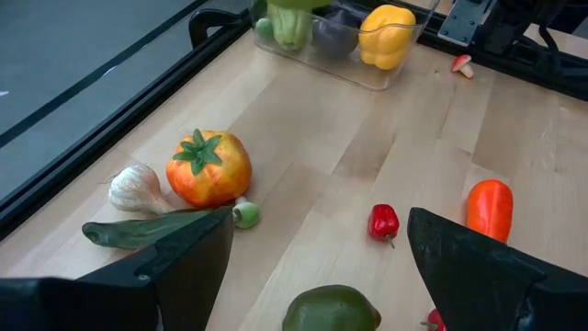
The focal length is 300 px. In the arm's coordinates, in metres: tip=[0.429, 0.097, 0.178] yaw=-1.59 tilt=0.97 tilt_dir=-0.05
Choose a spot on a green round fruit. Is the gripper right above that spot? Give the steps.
Green round fruit: at (333, 309)
Going straight down, the gripper lands at: (302, 304)
Error right in the picture ~ 0.022 m
Error up in the picture ~ -0.006 m
Picture right, in the arm's axes = (cos(yaw), sin(yaw)) = (cos(-1.59), sin(-1.59)) = (-0.019, -1.000)
Picture up, in the arm's axes = (-sin(yaw), cos(yaw)) = (1.000, -0.019)
Move = error right * picture right + error up * picture up = 0.022 * (-0.019, -1.000) + (-0.006) * (1.000, -0.019) = (-0.006, -0.022) m
Target = tip + move = (0.429, 0.097) + (-0.006, -0.022) = (0.423, 0.075) m
Distance to move = sqrt((-0.006)**2 + (-0.022)**2) = 0.023 m
Lined up (within 0.02 m)? 0.023 >= 0.02, so no
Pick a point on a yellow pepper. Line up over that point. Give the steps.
Yellow pepper: at (386, 23)
Going straight down, the gripper lands at: (302, 304)
Error right in the picture ~ 0.113 m
Error up in the picture ~ 0.343 m
Picture right, in the arm's axes = (cos(yaw), sin(yaw)) = (cos(-1.59), sin(-1.59)) = (-0.019, -1.000)
Picture up, in the arm's axes = (-sin(yaw), cos(yaw)) = (1.000, -0.019)
Move = error right * picture right + error up * picture up = 0.113 * (-0.019, -1.000) + 0.343 * (1.000, -0.019) = (0.341, -0.120) m
Target = tip + move = (0.429, 0.097) + (0.341, -0.120) = (0.770, -0.023) m
Distance to move = sqrt(0.341**2 + (-0.120)**2) = 0.361 m
Lined up before moving (within 0.02 m)? 0.361 >= 0.02, so no
